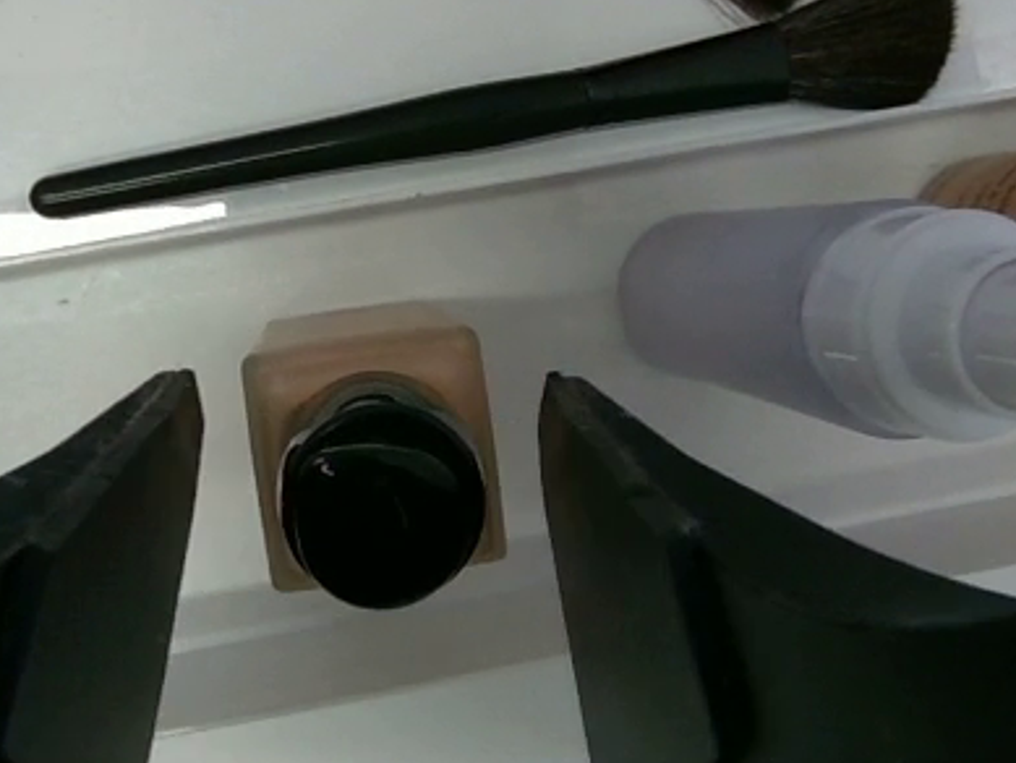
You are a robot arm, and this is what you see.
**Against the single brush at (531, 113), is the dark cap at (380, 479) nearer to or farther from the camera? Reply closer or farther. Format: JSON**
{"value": "closer"}

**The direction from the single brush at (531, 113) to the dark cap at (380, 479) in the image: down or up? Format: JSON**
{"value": "down"}

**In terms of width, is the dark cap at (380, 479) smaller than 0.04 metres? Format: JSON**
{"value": true}

